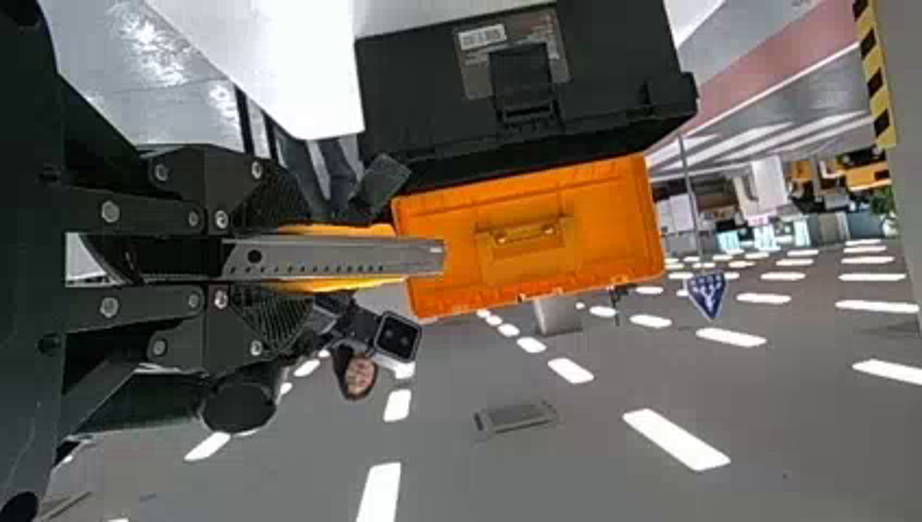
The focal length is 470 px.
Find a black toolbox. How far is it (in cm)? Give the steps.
Location: (509, 92)
Endpoints: (365, 119), (677, 62)
Apparent size = √((677 − 365)² + (119 − 62)²) = 317 px
Actual size ≈ 32.7 cm
Distance = focal length × actual size / apparent size = 470 × 32.7 / 317 = 48.5 cm
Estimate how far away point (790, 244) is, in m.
9.73
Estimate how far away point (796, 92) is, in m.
4.01
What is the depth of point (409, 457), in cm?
415.9
